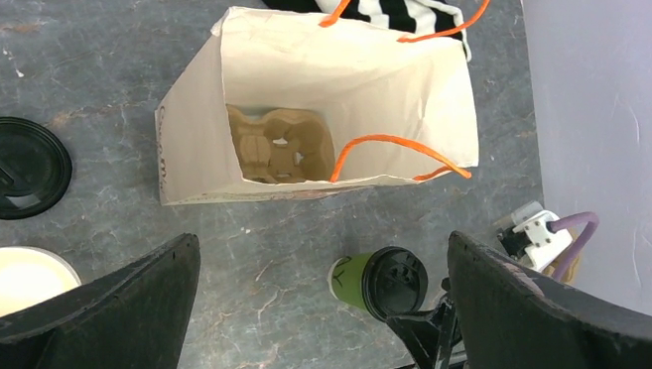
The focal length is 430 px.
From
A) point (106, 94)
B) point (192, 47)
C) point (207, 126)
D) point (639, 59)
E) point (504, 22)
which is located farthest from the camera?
point (504, 22)

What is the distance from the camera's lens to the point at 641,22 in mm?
754

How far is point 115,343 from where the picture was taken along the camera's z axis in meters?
0.089

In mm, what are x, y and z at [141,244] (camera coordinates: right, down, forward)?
(-203, 66, 471)

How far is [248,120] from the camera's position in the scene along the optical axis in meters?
0.507

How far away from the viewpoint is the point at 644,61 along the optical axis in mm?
749

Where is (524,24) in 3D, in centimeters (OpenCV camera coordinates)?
(42.0, -33.9, 90.3)

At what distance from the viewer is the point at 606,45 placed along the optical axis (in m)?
0.801

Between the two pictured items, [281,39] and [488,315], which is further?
[281,39]

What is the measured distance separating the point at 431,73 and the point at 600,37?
2.030 feet

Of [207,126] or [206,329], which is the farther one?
[206,329]

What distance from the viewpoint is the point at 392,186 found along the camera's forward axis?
2.176 feet

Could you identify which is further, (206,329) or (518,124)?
(518,124)

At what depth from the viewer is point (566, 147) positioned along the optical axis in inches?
34.03

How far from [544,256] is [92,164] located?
0.441m

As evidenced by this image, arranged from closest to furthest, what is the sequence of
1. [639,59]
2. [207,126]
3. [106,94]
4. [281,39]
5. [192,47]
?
[207,126], [281,39], [106,94], [192,47], [639,59]

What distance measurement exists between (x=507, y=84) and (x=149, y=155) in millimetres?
685

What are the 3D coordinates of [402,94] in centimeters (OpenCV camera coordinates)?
(7.7, -9.0, 43.2)

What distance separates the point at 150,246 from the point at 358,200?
29.0 cm

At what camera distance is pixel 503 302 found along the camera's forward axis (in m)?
0.101

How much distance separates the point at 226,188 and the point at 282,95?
216mm

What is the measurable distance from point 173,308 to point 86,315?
1.69 inches

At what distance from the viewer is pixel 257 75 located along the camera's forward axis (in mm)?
405
